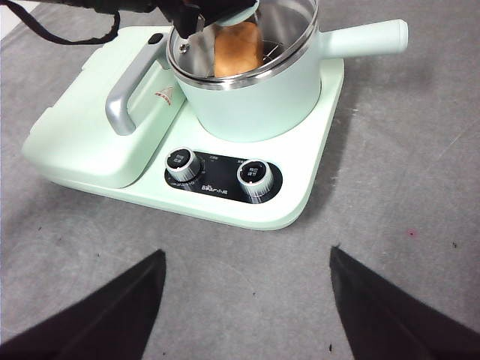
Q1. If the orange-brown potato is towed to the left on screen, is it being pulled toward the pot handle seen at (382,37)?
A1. no

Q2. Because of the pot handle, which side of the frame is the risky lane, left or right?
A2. right

